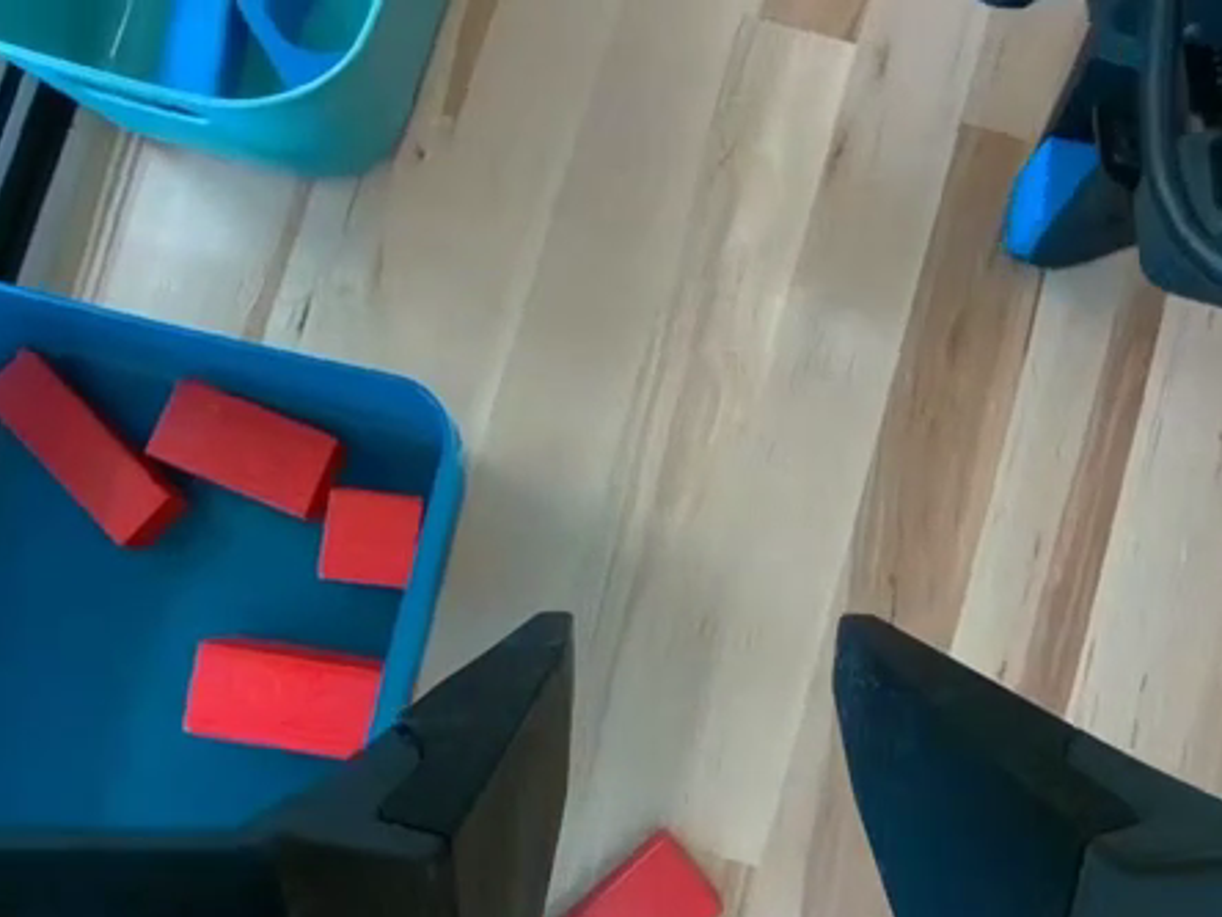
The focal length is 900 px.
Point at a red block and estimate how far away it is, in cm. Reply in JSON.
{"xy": [111, 480], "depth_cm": 29.7}
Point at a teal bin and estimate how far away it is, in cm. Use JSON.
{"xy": [317, 128], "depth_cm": 26.8}
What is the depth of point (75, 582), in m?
0.311
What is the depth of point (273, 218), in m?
0.323
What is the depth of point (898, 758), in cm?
8.6
